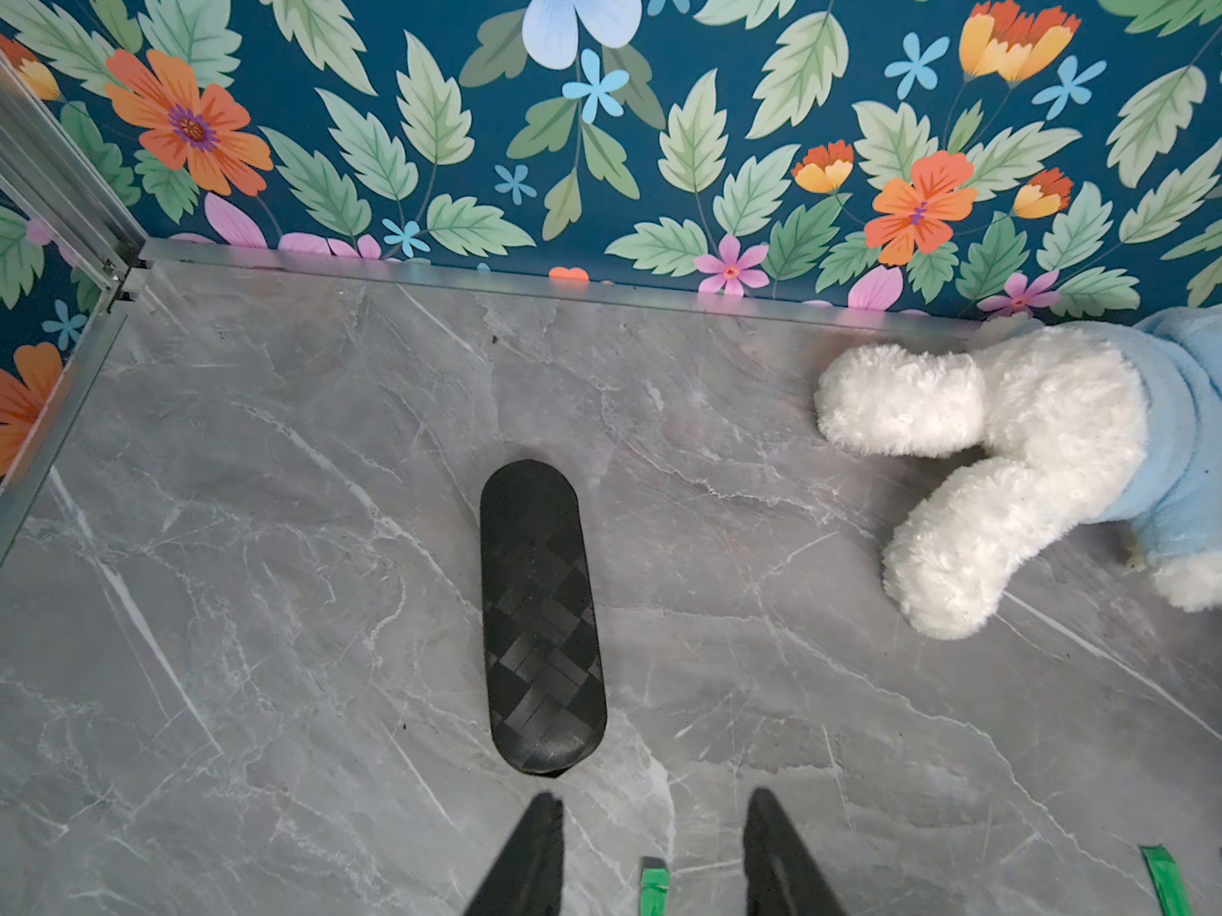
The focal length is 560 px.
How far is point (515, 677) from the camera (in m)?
0.281
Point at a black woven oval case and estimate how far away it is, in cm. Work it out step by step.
Location: (536, 613)
Edges: (523, 459), (554, 776)
Size in the image = √((554 − 523)² + (776 − 459)²) = 319 px
True size ≈ 16.5 cm
Depth = focal length × true size / size in the image = 560 × 16.5 / 319 = 29.0 cm
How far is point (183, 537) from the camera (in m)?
0.329
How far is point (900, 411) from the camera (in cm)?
35.3
